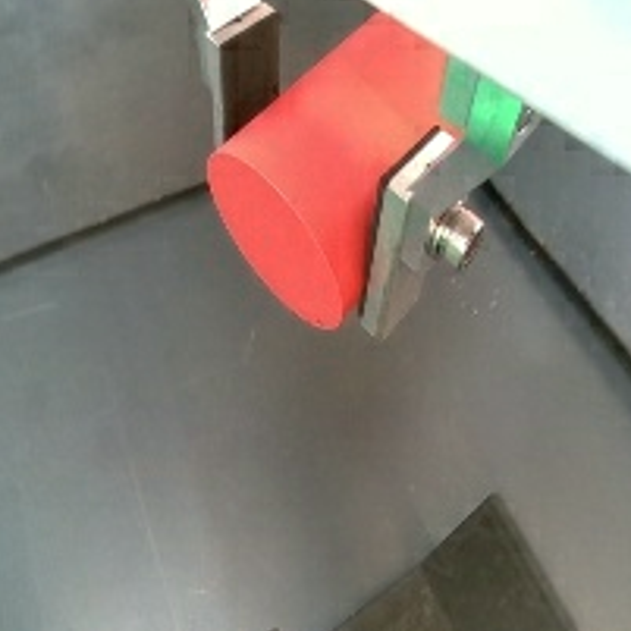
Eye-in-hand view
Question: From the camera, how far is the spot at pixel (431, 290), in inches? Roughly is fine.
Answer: Somewhere near 11 in.

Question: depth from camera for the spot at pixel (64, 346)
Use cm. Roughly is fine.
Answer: Its depth is about 25 cm.

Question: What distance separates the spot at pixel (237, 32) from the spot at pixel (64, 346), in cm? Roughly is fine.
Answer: I get 18 cm.

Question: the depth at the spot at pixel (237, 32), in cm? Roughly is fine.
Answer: Roughly 14 cm.

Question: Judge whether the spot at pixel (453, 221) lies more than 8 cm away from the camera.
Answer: Yes.

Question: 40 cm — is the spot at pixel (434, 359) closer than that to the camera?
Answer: Yes.

